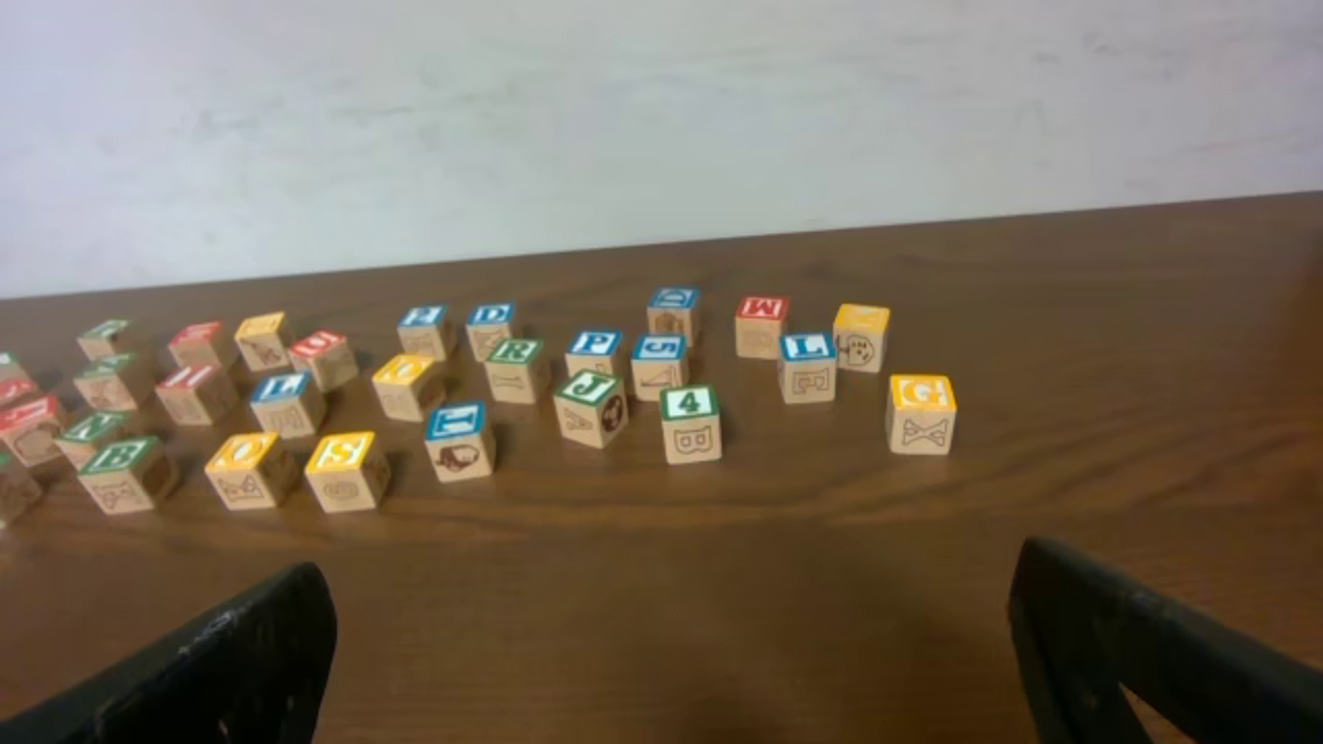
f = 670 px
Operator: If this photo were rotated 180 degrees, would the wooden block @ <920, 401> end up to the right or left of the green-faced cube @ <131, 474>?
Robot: left
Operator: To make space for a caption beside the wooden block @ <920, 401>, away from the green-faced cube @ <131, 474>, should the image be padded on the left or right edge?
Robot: right
